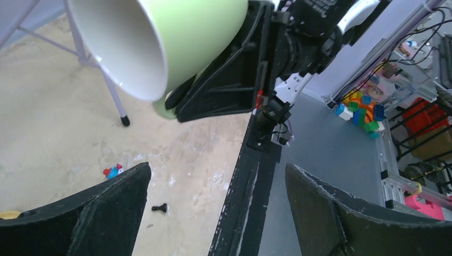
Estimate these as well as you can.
(1) Suppose a leash fixed at the camera lets a toy go as far as the black screw near (162, 208) at most. Could the toy get to the mug near (138, 34)?
Solution: Yes.
(2) Would the mug near (138, 34) need a longer hook than the black screw near (162, 208) to pull it in to the camera?
Solution: No.
